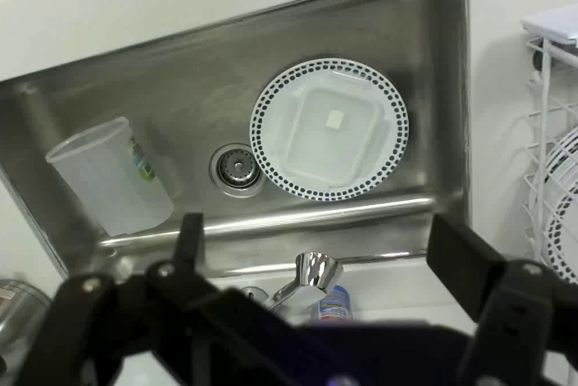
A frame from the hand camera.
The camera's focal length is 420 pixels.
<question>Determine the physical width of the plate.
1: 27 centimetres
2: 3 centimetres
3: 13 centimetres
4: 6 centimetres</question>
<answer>1</answer>
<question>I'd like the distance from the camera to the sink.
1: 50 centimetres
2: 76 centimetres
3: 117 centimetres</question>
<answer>2</answer>
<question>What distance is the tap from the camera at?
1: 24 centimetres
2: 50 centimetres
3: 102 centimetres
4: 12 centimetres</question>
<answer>2</answer>
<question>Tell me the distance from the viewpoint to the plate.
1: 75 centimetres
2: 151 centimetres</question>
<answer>1</answer>
